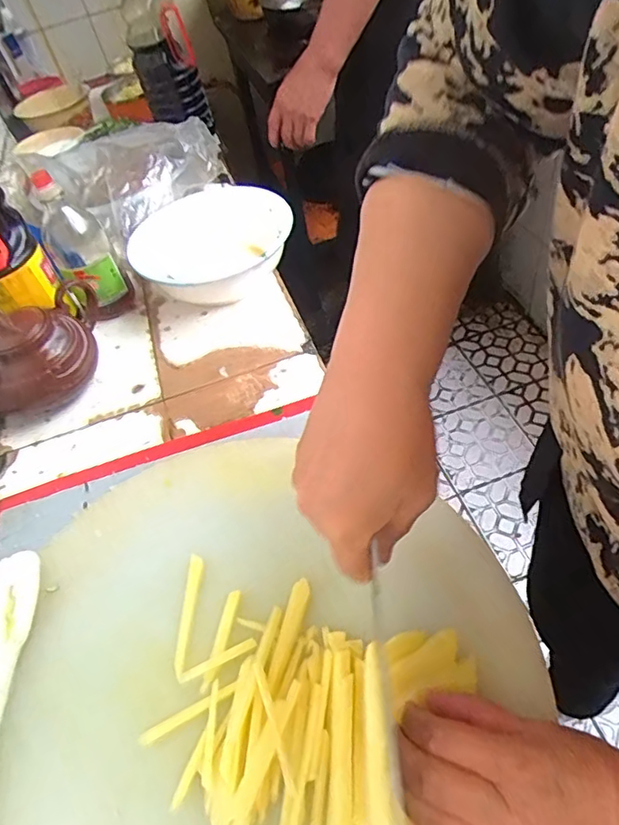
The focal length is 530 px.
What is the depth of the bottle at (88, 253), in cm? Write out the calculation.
Opposite edges: (38, 170), (115, 317)
Actual size ≈ 20.6 cm
Size in the image = sqrt((115 - 38)^2 + (317 - 170)^2) = 166 px
Distance = focal length * actual size / size in the image = 530 * 20.6 / 166 = 65.8 cm
